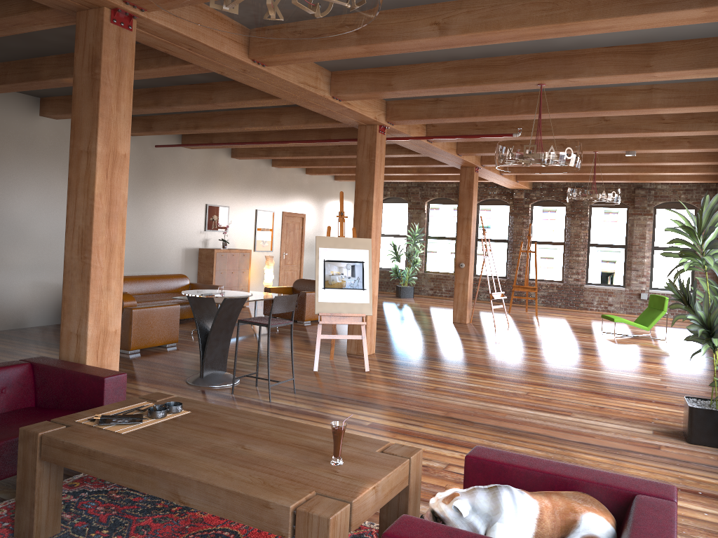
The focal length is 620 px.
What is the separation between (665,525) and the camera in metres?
2.19

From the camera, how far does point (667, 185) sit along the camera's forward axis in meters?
14.9

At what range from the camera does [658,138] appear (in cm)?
934

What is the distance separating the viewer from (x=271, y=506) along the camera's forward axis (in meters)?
2.33

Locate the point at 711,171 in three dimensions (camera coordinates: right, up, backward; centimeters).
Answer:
(656, 129, -1157)

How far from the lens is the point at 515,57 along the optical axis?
5.94m

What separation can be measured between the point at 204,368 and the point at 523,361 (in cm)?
442

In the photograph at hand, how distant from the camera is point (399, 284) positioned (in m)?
18.1

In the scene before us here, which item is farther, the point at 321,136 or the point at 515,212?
the point at 515,212

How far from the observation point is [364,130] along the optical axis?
27.3 feet

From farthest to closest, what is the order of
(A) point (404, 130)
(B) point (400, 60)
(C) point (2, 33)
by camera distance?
1. (A) point (404, 130)
2. (B) point (400, 60)
3. (C) point (2, 33)

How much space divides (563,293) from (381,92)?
11039 mm

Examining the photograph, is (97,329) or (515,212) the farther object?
(515,212)

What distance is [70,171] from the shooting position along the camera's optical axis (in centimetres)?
445

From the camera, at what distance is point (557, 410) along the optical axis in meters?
5.99

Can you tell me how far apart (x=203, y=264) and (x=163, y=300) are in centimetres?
219

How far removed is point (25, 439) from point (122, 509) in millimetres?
708

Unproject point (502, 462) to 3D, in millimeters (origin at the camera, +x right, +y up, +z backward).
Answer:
(634, -984, -2745)

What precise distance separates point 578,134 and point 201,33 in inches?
216

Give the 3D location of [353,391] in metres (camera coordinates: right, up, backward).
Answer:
(-0.05, -1.54, -6.29)

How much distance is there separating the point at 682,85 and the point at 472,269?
20.5 feet

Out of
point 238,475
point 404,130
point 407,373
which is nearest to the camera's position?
point 238,475

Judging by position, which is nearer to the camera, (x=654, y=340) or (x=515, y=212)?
(x=654, y=340)
